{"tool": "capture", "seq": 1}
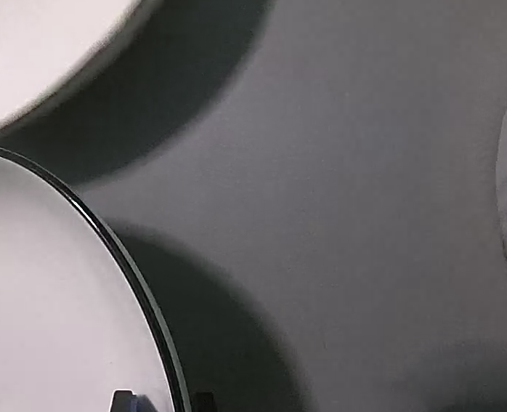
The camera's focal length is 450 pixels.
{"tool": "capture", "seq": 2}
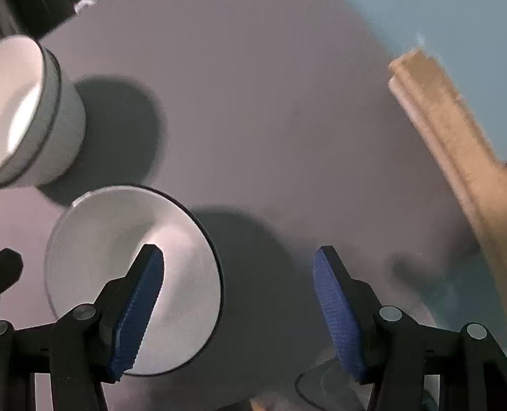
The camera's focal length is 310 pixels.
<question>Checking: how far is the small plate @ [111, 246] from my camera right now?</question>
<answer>0.189 meters</answer>
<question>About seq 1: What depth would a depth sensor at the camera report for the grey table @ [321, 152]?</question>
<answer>0.141 meters</answer>
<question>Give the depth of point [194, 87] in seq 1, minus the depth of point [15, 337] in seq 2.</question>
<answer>0.088 meters</answer>
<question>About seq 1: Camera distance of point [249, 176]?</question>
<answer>0.145 meters</answer>
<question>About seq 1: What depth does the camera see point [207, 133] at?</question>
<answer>0.149 meters</answer>
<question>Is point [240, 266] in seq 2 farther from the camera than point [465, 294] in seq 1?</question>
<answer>Yes</answer>
